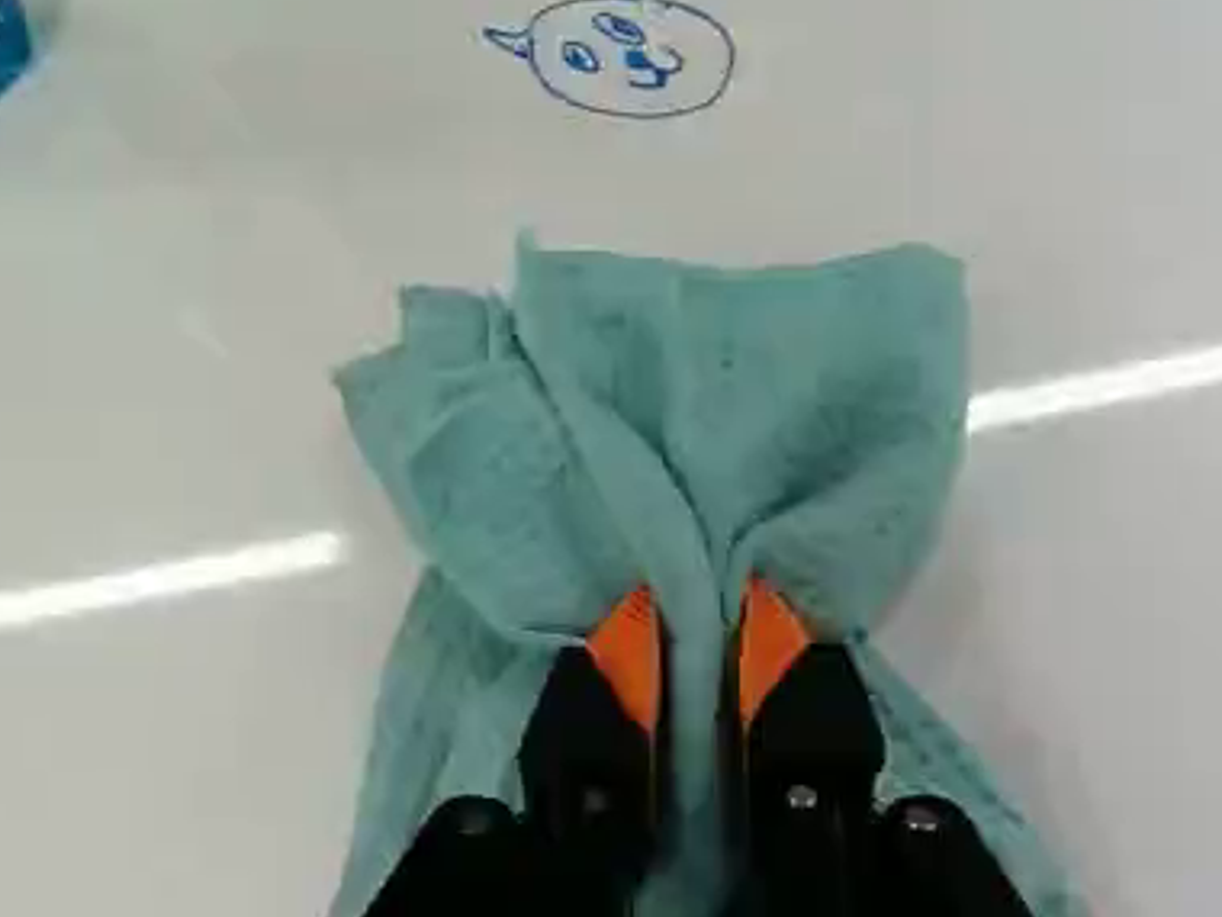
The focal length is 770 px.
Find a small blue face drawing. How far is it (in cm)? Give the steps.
Location: (638, 53)
Edge pixels: (546, 88), (716, 19)
Apparent size = sqrt((716 - 546)^2 + (88 - 19)^2) = 183 px
True size: about 7.3 cm
Depth = focal length * true size / apparent size = 770 * 7.3 / 183 = 30.7 cm
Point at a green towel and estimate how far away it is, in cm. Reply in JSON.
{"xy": [680, 429], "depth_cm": 17.0}
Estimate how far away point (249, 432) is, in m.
0.253
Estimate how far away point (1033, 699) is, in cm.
20.0
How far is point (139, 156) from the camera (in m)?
0.306
